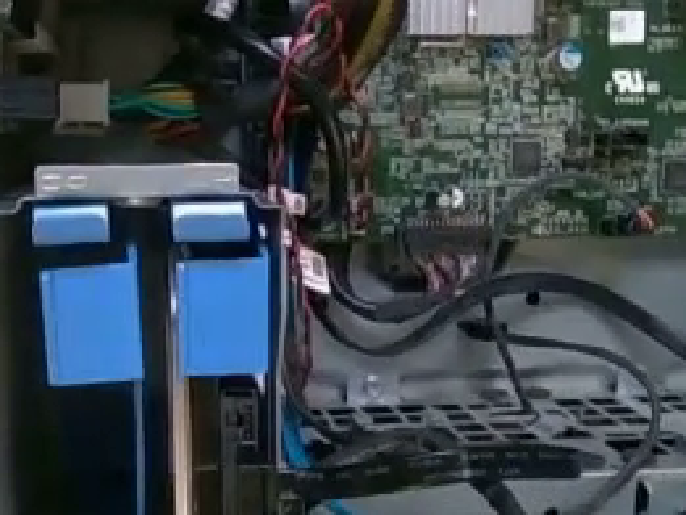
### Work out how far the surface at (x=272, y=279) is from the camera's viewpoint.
0.234 m.

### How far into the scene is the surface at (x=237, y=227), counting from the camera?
0.226 m.

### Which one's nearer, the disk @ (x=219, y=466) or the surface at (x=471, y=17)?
The disk @ (x=219, y=466).

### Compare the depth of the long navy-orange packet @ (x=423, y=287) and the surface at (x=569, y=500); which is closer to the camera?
No long navy-orange packet in view, so I can't say.

